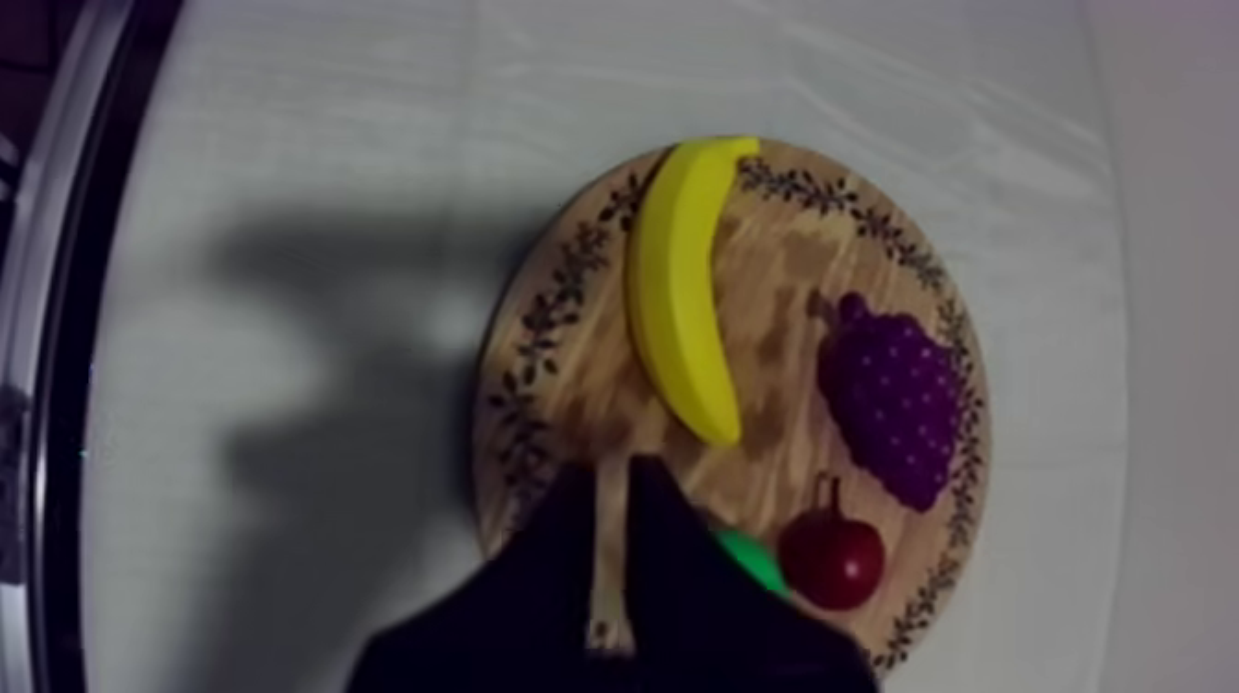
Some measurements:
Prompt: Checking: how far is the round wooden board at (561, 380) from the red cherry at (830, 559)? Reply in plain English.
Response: A string stretched from the round wooden board at (561, 380) to the red cherry at (830, 559) would measure 5.8 inches.

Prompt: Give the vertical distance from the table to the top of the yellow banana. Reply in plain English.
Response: Measured up from the table, the highest point of the yellow banana is at 1.5 inches.

